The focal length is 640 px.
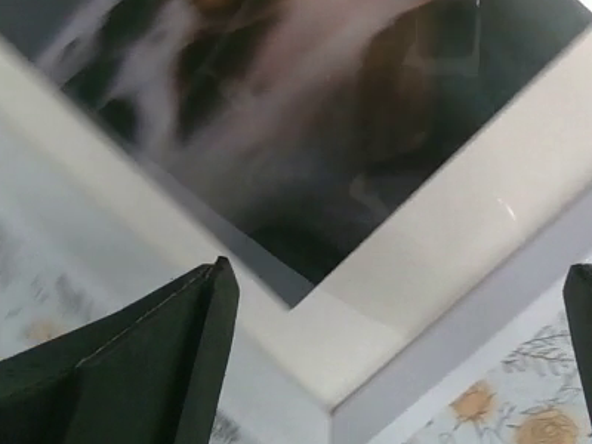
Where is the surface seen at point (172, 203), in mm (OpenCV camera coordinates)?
(-49, -8, 275)

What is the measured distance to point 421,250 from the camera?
0.26 metres

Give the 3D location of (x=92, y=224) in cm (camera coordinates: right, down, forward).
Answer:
(-8.3, 0.0, 28.6)

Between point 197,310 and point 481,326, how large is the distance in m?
0.16

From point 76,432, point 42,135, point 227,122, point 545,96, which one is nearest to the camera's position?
point 76,432

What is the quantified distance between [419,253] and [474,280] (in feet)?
0.09

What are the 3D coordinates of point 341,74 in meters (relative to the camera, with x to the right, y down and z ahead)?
(0.018, -0.056, 0.241)

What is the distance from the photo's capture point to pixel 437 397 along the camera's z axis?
0.25 m

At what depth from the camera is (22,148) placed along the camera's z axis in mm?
281

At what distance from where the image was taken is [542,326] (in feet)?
0.86

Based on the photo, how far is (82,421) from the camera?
8.8 cm

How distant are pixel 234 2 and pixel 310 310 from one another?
128 millimetres

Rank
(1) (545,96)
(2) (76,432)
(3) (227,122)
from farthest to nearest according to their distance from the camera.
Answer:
(3) (227,122) → (1) (545,96) → (2) (76,432)

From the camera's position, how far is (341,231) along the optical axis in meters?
0.26

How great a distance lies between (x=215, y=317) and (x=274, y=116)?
0.13 metres

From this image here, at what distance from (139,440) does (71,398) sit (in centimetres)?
2.4

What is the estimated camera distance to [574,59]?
224mm

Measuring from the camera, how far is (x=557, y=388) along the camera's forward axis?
268 mm

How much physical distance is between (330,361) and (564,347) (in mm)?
102

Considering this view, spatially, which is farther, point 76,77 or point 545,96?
point 76,77

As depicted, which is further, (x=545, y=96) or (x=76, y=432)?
(x=545, y=96)

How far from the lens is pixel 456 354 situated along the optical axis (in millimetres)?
254

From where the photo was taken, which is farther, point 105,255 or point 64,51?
point 105,255
